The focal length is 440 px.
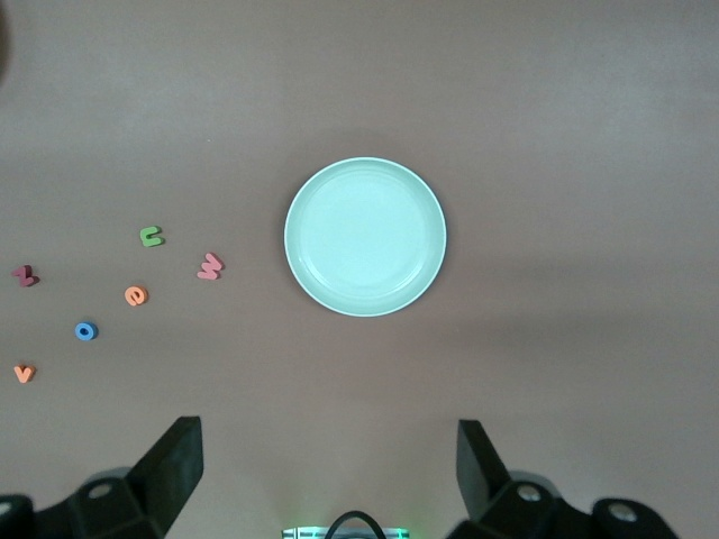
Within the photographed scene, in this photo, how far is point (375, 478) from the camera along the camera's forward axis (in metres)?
0.65

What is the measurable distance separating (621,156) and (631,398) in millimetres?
336

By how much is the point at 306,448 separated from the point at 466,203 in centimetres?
41.5

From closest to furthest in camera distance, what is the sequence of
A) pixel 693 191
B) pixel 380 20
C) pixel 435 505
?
pixel 380 20
pixel 693 191
pixel 435 505

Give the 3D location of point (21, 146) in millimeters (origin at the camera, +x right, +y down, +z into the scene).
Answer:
(-423, -155, 535)

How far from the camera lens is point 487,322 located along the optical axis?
585mm

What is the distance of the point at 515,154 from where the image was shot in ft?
1.75

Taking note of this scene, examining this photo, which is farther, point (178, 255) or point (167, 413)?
point (167, 413)

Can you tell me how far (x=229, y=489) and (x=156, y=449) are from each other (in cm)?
61.1

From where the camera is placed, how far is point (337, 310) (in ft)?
1.83

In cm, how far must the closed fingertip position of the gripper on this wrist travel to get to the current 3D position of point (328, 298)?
40.0

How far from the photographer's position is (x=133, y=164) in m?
0.54

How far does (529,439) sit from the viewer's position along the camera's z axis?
24.68 inches

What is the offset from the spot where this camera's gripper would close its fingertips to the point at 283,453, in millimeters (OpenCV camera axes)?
(-105, 208, 472)

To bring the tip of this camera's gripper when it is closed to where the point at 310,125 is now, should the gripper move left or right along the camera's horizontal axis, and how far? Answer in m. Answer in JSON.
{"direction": "left", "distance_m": 0.052}

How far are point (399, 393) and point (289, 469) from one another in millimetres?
205

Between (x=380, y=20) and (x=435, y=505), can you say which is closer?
(x=380, y=20)

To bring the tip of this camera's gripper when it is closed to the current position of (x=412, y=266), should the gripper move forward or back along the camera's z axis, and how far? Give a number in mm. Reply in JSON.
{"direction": "forward", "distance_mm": 396}

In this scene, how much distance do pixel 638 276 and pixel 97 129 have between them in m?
0.71

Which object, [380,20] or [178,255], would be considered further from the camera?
[178,255]

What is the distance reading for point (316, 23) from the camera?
0.50 meters

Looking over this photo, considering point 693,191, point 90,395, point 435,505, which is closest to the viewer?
point 693,191

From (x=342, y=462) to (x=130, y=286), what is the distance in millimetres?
386

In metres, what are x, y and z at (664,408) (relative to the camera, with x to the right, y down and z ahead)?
(0.431, 0.195, 0.613)

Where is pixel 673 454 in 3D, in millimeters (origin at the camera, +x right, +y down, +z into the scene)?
(455, 268, 630)

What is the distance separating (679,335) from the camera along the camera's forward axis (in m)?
0.59

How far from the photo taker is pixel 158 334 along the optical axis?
0.59m
